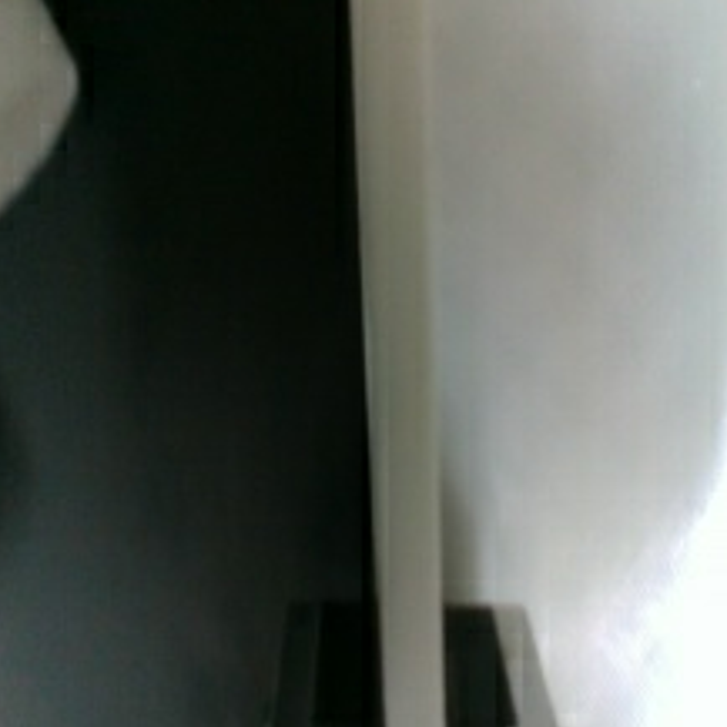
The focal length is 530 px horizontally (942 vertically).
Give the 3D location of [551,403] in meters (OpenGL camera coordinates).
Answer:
(0.026, -0.003, -0.074)

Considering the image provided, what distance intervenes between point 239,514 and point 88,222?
33 mm

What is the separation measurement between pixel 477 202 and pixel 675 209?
2.6 cm

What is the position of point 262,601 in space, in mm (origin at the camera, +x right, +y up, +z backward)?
(-17, -22, -88)

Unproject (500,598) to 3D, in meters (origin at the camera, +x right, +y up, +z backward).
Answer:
(0.020, -0.019, -0.078)

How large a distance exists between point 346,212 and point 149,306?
0.03m

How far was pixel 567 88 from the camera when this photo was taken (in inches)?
2.67

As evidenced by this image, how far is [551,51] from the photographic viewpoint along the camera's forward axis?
0.220 feet

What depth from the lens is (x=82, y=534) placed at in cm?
8.5

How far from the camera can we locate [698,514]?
77mm

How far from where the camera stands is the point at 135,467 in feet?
0.27

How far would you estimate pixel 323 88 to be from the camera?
76mm

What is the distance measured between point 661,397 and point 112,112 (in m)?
0.08

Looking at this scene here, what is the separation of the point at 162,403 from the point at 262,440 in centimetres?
1.6

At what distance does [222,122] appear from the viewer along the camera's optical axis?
0.249 ft

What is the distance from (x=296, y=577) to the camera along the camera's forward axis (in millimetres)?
87

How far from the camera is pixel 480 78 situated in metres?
0.07
